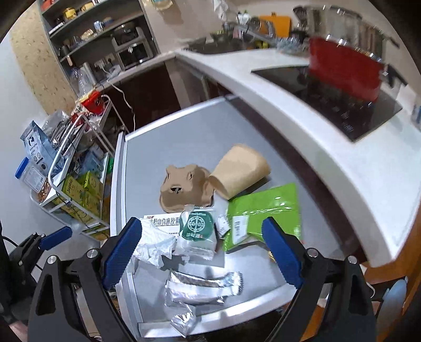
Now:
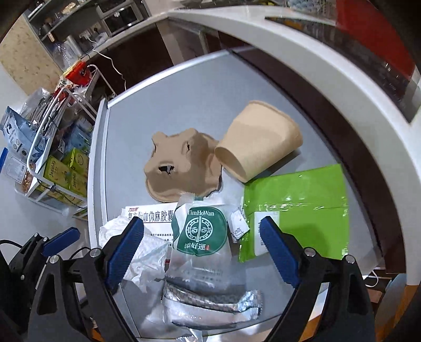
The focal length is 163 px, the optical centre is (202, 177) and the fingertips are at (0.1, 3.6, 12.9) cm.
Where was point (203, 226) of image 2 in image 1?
[198, 222]
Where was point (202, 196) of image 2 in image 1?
[199, 206]
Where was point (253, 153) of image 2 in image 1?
[232, 179]
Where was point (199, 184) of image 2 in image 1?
[198, 201]
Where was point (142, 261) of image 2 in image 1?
[156, 247]
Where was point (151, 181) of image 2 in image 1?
[164, 198]
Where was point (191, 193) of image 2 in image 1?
[191, 204]
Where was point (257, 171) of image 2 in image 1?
[236, 192]
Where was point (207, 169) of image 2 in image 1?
[203, 191]
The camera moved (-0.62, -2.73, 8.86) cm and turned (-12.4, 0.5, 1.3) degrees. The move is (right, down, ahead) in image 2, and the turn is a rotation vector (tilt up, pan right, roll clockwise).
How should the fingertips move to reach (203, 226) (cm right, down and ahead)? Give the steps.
Same point in image 1: (198, 222)
Lens distortion: small
With the camera's turn undone = (198, 222) rotated by (12.4, -0.5, -1.3) degrees = (197, 186)
Shift in y = 186 − 226 = -40 px
Pixels from centre = 186 − 177 = 9 px
Depth = (focal length × move down − pixels from centre × move ahead) ÷ shift = (163 × (-2.73) − 9 × 8.86) ÷ (-40) = (-444.99 − 79.74) ÷ (-40) = -524.73 ÷ (-40) = 13.1 cm
Right of the camera ≈ 0.0 cm
Down from the camera ≈ 4.1 cm
From the fingertips = (right, down, depth) − fingertips = (0.0, 4.1, 13.1) − (0.1, 3.6, 12.9) = (-0.1, 0.5, 0.2) cm
Between the fingers? yes
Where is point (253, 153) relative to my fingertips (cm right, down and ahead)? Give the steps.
Same point in image 1: (232, 179)
Lens distortion: too large to triangulate
Depth ≈ 15.0 cm
Right of the camera ≈ 4.9 cm
Down from the camera ≈ -2.3 cm
From the fingertips = (right, down, depth) − fingertips = (4.9, -2.3, 15.0) − (0.1, 3.6, 12.9) = (4.8, -5.9, 2.1) cm
Between the fingers? no
